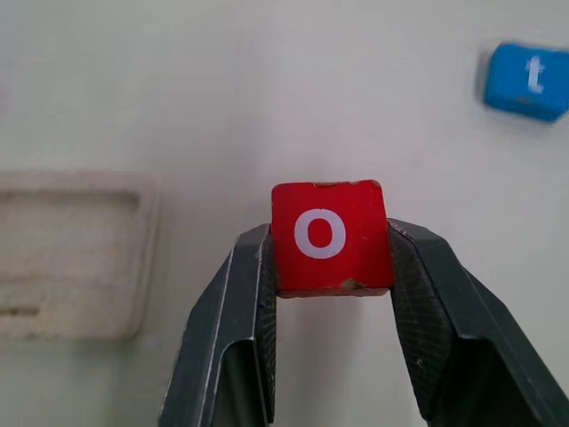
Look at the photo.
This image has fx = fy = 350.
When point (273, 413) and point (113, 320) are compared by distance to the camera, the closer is point (273, 413).
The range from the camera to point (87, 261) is twelve centimetres.
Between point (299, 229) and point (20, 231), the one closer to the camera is point (299, 229).
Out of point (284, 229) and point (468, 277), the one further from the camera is point (284, 229).
